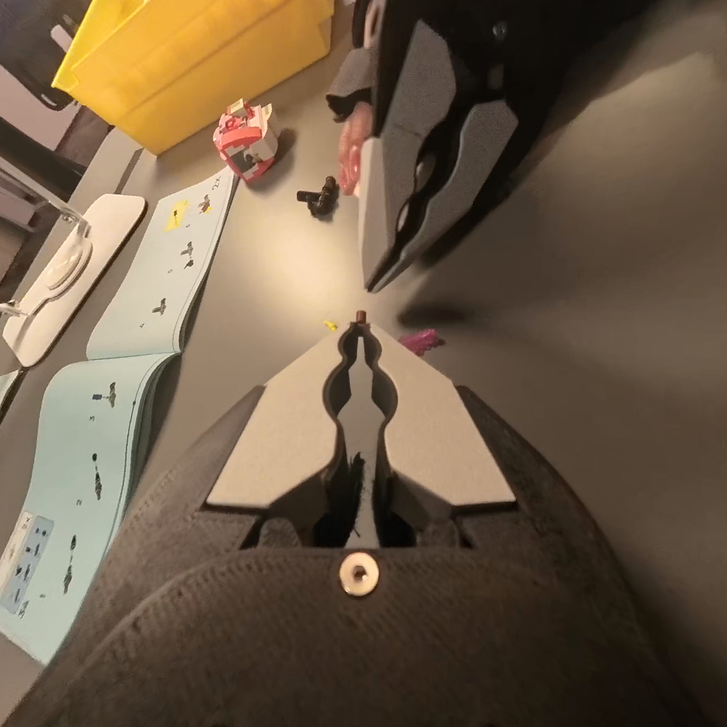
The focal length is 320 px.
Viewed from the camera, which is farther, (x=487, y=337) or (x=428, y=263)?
(x=428, y=263)

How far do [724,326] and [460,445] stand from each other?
0.114 m

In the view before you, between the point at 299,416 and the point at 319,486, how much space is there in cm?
2.2

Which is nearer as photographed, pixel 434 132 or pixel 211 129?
pixel 434 132

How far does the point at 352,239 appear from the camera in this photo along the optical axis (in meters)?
0.205

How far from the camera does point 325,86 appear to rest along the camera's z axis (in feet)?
0.952

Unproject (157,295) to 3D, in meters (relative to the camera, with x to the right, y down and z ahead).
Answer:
(-0.180, -0.059, 0.276)

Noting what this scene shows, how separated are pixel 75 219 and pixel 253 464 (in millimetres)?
518

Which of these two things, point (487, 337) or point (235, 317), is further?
point (235, 317)

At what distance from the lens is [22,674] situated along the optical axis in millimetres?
189

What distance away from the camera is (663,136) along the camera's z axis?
144mm

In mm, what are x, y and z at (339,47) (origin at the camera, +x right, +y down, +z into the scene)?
(-24, -310, 307)

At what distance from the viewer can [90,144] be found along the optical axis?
10.088 ft

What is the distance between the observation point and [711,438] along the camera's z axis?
10.3 centimetres

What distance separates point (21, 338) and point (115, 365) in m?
0.244

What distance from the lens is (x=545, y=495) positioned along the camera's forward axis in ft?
0.218

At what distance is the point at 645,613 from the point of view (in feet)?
0.314

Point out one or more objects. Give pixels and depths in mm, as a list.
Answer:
- pink brick model (247, 146): 260 mm
